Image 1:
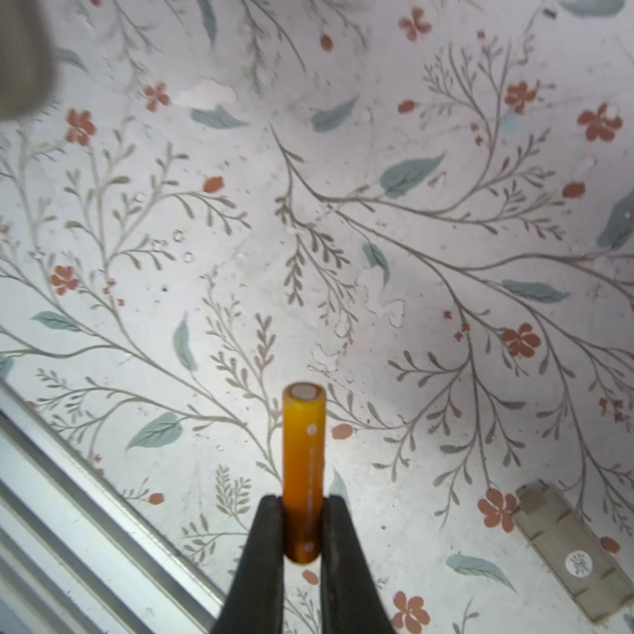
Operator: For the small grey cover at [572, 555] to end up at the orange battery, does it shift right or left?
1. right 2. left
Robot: 2. left
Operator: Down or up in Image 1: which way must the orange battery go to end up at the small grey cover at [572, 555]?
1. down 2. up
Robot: 1. down
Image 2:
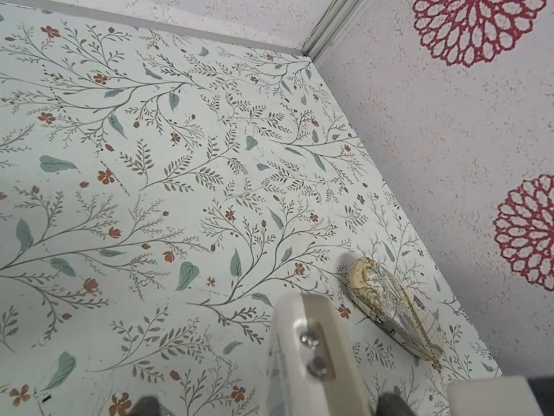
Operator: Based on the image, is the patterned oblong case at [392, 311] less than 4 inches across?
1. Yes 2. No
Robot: 1. Yes
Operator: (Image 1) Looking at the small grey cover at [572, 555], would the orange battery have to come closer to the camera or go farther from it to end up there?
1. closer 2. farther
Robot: 2. farther
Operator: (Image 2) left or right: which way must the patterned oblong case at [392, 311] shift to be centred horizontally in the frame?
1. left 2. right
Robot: 1. left
